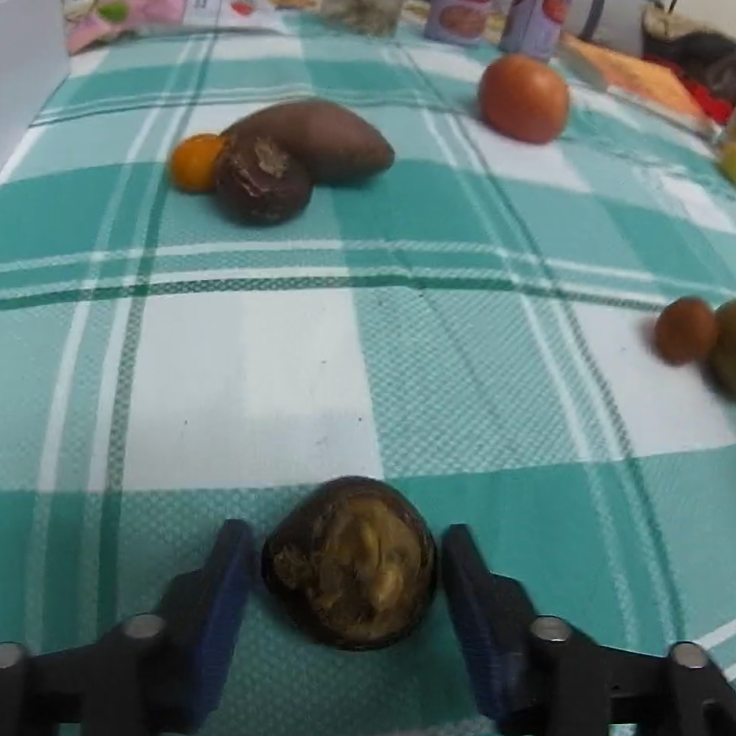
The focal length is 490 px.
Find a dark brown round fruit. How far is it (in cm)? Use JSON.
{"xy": [349, 585], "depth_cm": 10.0}
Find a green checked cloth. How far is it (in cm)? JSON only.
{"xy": [270, 378], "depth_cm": 15.3}
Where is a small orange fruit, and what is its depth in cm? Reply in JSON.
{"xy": [193, 161], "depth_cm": 18.6}
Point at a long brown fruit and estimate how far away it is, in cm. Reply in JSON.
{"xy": [317, 138], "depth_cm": 18.9}
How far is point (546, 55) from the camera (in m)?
0.414
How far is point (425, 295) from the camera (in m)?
0.180
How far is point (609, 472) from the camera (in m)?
0.150
